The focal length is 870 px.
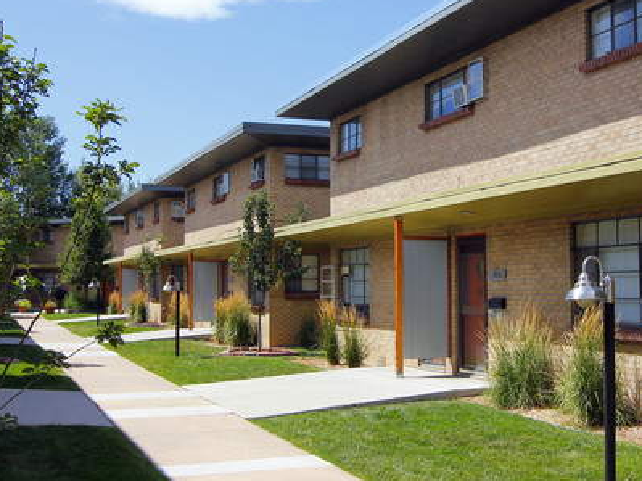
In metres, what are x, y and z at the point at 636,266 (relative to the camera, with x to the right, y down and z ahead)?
(3.91, 0.32, 10.49)

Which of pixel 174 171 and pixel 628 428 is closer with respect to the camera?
pixel 628 428

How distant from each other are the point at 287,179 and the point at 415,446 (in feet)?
49.7

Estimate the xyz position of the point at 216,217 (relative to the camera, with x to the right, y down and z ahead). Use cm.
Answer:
(-345, -75, 2906)

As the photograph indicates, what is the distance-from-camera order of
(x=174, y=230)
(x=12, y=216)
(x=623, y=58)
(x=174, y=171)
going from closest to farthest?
1. (x=12, y=216)
2. (x=623, y=58)
3. (x=174, y=171)
4. (x=174, y=230)

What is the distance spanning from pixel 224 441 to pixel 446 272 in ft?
21.3

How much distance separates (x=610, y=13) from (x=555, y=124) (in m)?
1.69

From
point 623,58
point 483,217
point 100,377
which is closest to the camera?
point 623,58

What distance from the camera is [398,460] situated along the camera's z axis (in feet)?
27.7

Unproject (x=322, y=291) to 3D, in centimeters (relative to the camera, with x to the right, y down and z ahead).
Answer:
(5, 125, 2128)

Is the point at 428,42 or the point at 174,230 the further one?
the point at 174,230

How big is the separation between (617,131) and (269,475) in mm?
6023

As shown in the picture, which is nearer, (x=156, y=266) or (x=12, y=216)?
(x=12, y=216)

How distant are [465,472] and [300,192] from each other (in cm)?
1634

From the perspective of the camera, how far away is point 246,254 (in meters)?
21.5

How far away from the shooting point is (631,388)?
10.3 m

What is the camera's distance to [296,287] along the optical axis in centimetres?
2337

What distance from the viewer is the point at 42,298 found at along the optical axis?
222 inches

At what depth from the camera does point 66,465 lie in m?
8.40

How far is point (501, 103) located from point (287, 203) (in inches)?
431

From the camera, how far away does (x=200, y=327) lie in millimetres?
31468

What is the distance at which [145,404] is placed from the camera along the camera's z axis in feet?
42.0

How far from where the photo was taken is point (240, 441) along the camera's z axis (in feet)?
32.1
